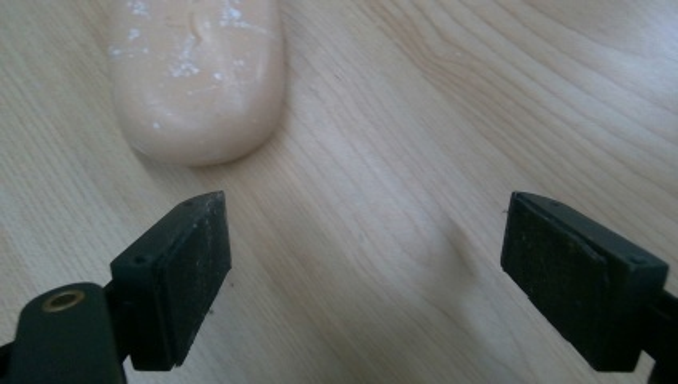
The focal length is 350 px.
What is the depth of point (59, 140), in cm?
12.6
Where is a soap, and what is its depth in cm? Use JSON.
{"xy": [195, 58], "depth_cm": 10.5}
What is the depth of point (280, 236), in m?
0.118
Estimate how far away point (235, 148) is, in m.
0.110
